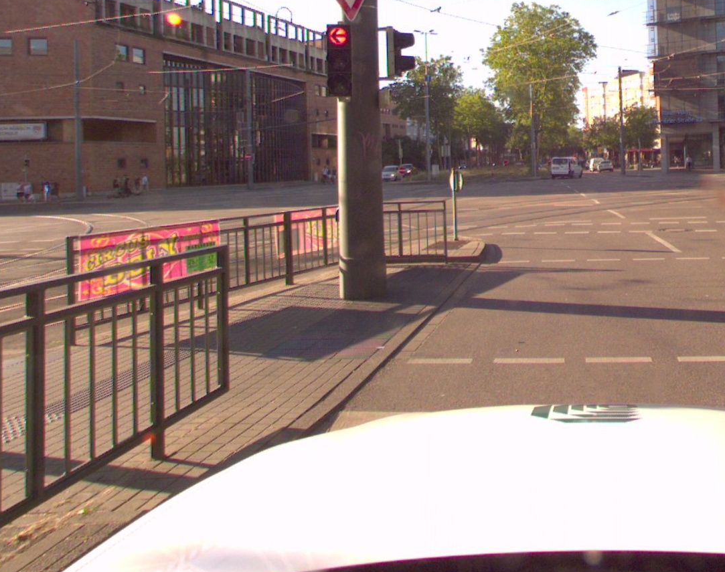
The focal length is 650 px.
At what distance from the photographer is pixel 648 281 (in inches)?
300

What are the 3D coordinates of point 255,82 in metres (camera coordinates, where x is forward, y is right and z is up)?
(74.53, -10.89, 21.58)

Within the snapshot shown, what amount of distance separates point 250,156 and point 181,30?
1640 centimetres

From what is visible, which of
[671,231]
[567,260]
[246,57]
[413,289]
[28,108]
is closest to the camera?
[413,289]

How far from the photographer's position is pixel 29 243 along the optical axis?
19.3 metres

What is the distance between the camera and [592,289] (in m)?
7.50

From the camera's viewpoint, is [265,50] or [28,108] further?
[265,50]

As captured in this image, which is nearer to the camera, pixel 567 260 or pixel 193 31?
pixel 567 260

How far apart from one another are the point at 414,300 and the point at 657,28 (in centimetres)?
5877

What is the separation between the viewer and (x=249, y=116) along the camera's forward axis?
2593 inches

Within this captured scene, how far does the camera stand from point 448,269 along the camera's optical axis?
9605 millimetres

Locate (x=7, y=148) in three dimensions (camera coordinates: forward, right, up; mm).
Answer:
(62953, -26955, 11623)

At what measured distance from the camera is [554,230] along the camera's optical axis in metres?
14.1

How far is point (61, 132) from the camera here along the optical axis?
6232cm

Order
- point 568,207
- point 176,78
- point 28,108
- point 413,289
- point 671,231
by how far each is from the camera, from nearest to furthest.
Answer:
1. point 413,289
2. point 671,231
3. point 568,207
4. point 28,108
5. point 176,78

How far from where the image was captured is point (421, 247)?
454 inches

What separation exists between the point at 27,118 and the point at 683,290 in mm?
64108

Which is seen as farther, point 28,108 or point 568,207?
point 28,108

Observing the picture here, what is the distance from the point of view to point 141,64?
65.6 meters

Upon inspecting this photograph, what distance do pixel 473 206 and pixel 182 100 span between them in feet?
171

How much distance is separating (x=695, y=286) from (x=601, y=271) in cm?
151

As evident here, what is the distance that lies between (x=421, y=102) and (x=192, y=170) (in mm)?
22933

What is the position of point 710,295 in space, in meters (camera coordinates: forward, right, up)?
(6.56, 3.76, -0.22)
